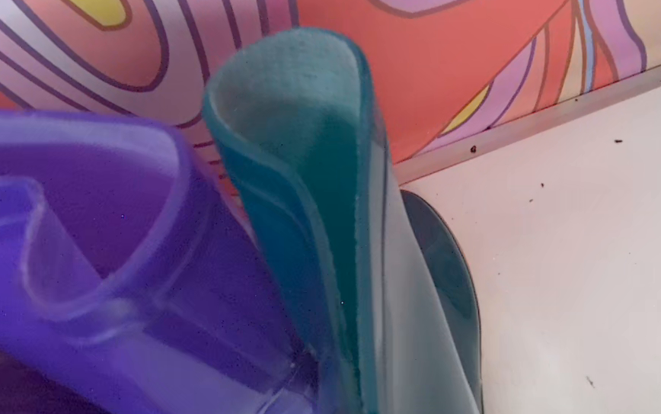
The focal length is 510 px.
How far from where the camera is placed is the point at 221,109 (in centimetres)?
11.7

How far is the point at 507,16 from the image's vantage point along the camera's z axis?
1.174ft

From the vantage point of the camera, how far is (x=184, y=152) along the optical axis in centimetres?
11.8

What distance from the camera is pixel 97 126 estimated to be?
0.129 m

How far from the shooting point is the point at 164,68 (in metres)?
0.343

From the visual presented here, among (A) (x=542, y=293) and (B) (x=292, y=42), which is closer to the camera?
(B) (x=292, y=42)

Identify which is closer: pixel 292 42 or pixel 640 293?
pixel 292 42

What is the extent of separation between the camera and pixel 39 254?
0.118 metres

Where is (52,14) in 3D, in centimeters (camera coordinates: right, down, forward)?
(-14.8, -9.5, 30.8)

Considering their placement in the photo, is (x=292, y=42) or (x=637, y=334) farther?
(x=637, y=334)

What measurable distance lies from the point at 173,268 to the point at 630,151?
1.231ft

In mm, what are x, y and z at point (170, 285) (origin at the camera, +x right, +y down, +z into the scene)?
(-36, 17, 122)

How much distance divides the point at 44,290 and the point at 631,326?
1.112 feet

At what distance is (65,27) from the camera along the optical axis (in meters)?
0.313

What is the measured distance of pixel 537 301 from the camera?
1.130 ft

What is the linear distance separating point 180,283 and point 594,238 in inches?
12.74

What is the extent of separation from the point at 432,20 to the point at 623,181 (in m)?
0.182

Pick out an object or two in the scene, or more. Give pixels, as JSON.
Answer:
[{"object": "end teal boot", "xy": [419, 354]}]
